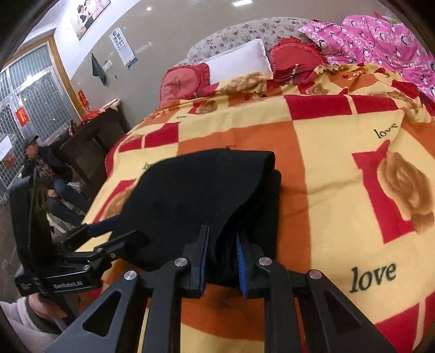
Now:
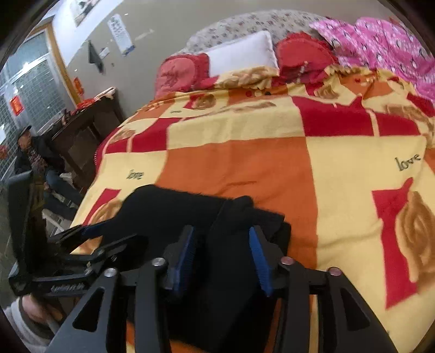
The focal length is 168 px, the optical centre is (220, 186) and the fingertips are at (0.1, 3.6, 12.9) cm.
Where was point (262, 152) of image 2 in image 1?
[258, 134]
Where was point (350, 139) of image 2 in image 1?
[332, 119]
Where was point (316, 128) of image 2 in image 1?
[301, 112]
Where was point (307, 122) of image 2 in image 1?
[293, 109]
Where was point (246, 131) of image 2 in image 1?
[245, 120]
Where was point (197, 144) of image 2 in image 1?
[205, 134]
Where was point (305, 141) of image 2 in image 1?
[292, 123]
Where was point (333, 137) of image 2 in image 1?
[316, 119]
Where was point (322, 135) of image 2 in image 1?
[306, 118]
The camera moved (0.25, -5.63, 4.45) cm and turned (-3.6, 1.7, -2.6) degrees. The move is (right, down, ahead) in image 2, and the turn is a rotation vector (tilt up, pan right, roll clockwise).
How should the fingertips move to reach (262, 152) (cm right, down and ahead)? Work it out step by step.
In image 1: (258, 134)
Lens distortion: small
Without the rotation = (258, 134) rotated by (3.6, -1.7, 2.6) degrees = (256, 124)
Parallax in y = 124 - 152 = -28 px
Pixels from centre = 124 - 186 = -62 px
Depth = (focal length × move down - pixels from centre × move ahead) / parallax = (168 × (-5.63) - (-62) × 4.45) / (-28) = (-945.84 - (-275.9)) / (-28) = -669.94 / (-28) = 23.9 cm
Right of the camera ≈ 6.2 cm
Down from the camera ≈ -5.1 cm
Offset = (right, down, depth) - fingertips = (6.2, -5.1, 23.9) - (0.1, 3.6, 12.9) = (6.1, -8.7, 11.0) cm
Is that point where the fingertips would close? no
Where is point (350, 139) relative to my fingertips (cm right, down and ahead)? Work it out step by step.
In image 1: (332, 119)
Lens distortion: too large to triangulate
Estimated depth ≈ 18.7 cm
Right of the camera ≈ 19.5 cm
Down from the camera ≈ -7.0 cm
Offset = (right, down, depth) - fingertips = (19.5, -7.0, 18.7) - (0.1, 3.6, 12.9) = (19.4, -10.6, 5.8) cm
Is that point where the fingertips would close? no
